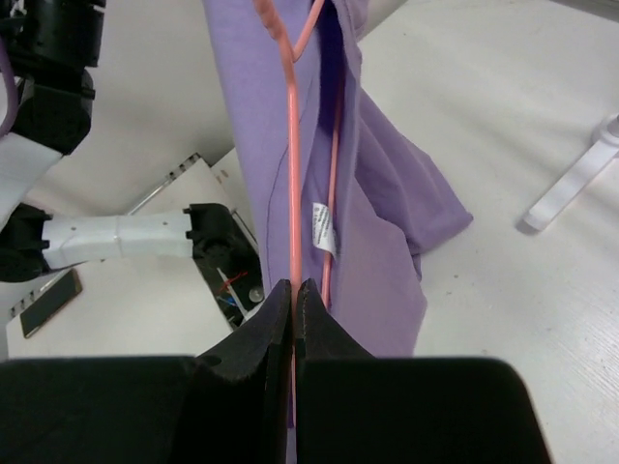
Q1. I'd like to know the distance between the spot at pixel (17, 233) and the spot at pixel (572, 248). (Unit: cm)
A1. 71.7

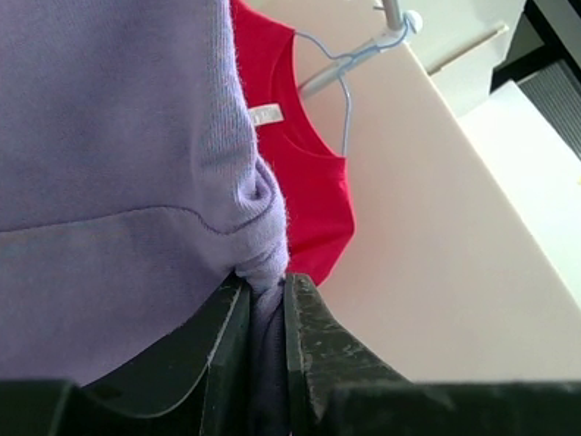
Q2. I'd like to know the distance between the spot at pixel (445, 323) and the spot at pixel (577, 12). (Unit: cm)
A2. 390.9

